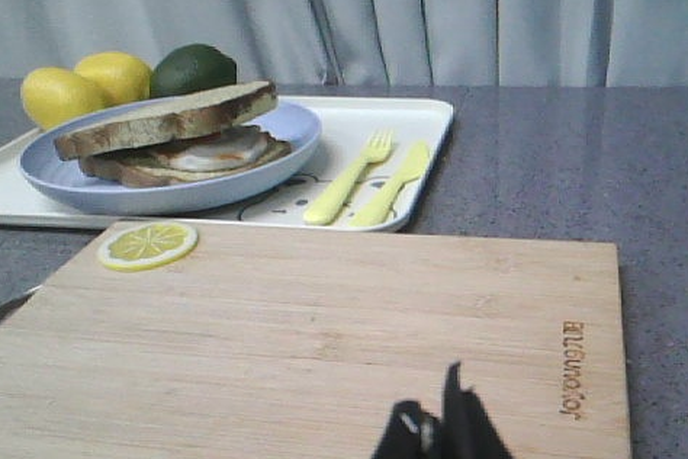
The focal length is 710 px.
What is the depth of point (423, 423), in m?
0.102
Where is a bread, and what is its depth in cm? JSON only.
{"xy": [199, 114], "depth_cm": 48.6}
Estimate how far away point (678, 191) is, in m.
0.525
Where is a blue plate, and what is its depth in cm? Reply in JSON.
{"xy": [79, 196], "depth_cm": 47.9}
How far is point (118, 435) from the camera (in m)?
0.308
